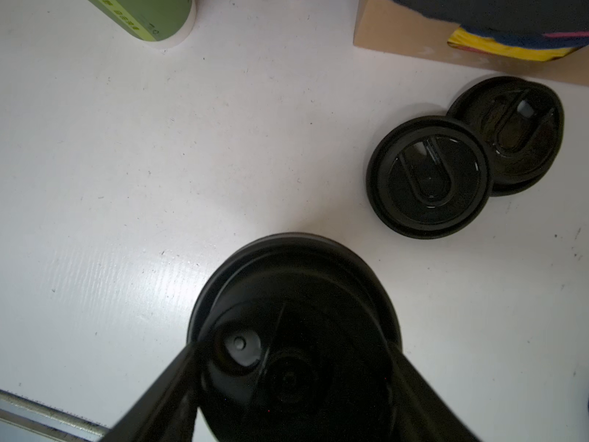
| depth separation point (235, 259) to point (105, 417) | 127 mm. |
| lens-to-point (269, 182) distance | 213 mm. |
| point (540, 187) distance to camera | 209 mm. |
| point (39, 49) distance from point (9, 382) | 283 mm. |
